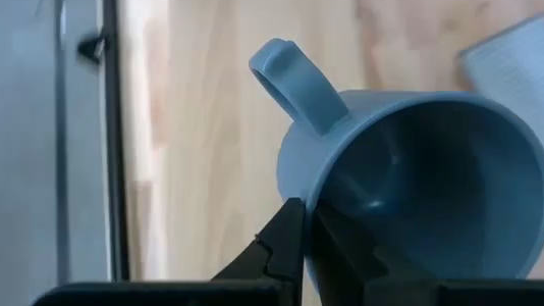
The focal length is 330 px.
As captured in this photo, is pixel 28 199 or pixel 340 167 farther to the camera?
pixel 28 199

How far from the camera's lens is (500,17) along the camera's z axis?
1.283 feet

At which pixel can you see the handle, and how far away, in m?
(288,70), 0.107 m

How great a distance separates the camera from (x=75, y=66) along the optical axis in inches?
72.24

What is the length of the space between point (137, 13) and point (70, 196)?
143.4 cm

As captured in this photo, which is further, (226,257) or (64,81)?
(64,81)

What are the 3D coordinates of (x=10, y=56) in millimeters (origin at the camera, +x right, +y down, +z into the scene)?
(-1614, -594, 2039)

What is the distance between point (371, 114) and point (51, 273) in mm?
2011

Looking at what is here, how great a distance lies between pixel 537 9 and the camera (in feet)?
1.245

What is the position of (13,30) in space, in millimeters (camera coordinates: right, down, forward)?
(-1625, -772, 2077)

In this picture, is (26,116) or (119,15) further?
(26,116)

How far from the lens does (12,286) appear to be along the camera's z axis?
1.712 m

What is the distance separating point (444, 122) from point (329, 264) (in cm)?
9.4

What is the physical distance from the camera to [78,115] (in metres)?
1.761

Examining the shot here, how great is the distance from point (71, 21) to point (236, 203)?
2125 millimetres

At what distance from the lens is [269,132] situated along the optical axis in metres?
0.301

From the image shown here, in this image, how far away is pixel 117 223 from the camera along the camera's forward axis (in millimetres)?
503

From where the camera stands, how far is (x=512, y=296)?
0.034 metres
